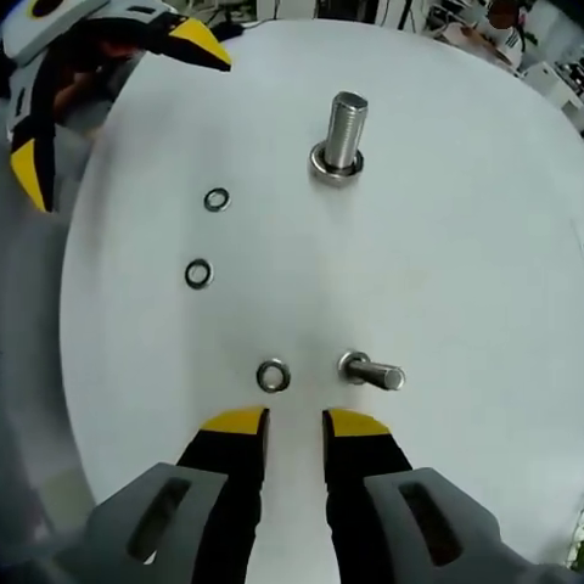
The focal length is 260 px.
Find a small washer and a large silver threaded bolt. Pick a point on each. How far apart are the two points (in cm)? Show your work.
Small washer: pixel (274, 364), depth ≈ 14.3 cm
Large silver threaded bolt: pixel (333, 158), depth ≈ 14.3 cm
Offset across the image ≈ 13.0 cm
Depth offset = 14.3 − 14.3 = 0.0 cm
Straight-line distance = √(offset across the image² + depth offset²) = √(13.0² + 0.0²) = 13.0 cm
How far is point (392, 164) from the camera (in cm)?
16.9
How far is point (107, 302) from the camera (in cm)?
15.3
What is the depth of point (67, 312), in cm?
15.3
